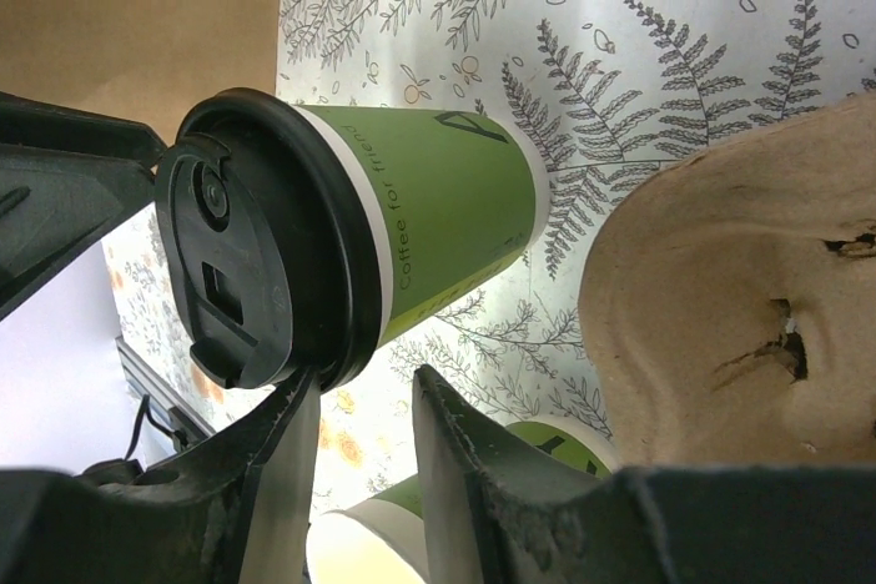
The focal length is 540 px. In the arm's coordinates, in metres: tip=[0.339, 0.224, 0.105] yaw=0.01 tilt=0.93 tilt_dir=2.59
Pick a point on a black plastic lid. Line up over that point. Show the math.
Black plastic lid: at (233, 275)
Where the gripper would land: (563, 278)
Gap right in the picture ≈ -0.028 m
Gap up in the picture ≈ 0.026 m
Picture right, in the arm's axes = (cos(yaw), sin(yaw)) = (cos(0.01), sin(0.01)) = (1.000, 0.010)
Picture up, in the arm's axes = (-sin(yaw), cos(yaw)) = (-0.010, 1.000)
Move = gap right × picture right + gap up × picture up = -0.028 × (1.000, 0.010) + 0.026 × (-0.010, 1.000) = (-0.028, 0.026) m
New position = tip + move = (0.339, 0.224) + (-0.028, 0.026) = (0.311, 0.250) m
Distance to move = √((-0.028)² + 0.026²) = 0.038 m
Already lined up (within 0.02 m)? 0.038 ≥ 0.02, so no
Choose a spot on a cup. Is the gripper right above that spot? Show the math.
Cup: at (446, 212)
Where the gripper would land: (563, 278)
Gap right in the picture ≈ 0.000 m
Gap up in the picture ≈ 0.039 m
Picture right, in the arm's axes = (cos(yaw), sin(yaw)) = (cos(0.01), sin(0.01)) = (1.000, 0.010)
Picture up, in the arm's axes = (-sin(yaw), cos(yaw)) = (-0.010, 1.000)
Move = gap right × picture right + gap up × picture up = 0.000 × (1.000, 0.010) + 0.039 × (-0.010, 1.000) = (0.000, 0.039) m
New position = tip + move = (0.339, 0.224) + (0.000, 0.039) = (0.339, 0.263) m
Distance to move = √(0.000² + 0.039²) = 0.039 m
Lined up (within 0.02 m)? 0.039 ≥ 0.02, so no
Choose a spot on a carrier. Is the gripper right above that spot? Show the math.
Carrier: at (733, 325)
Where the gripper would land: (563, 278)
Gap right in the picture ≈ 0.067 m
Gap up in the picture ≈ 0.018 m, after correcting for the viewing angle (in raw pixels, the point is below the landing spot)
Picture right, in the arm's axes = (cos(yaw), sin(yaw)) = (cos(0.01), sin(0.01)) = (1.000, 0.010)
Picture up, in the arm's axes = (-sin(yaw), cos(yaw)) = (-0.010, 1.000)
Move = gap right × picture right + gap up × picture up = 0.067 × (1.000, 0.010) + 0.018 × (-0.010, 1.000) = (0.067, 0.019) m
New position = tip + move = (0.339, 0.224) + (0.067, 0.019) = (0.406, 0.243) m
Distance to move = √(0.067² + 0.019²) = 0.070 m
Lined up (within 0.02 m)? 0.070 ≥ 0.02, so no
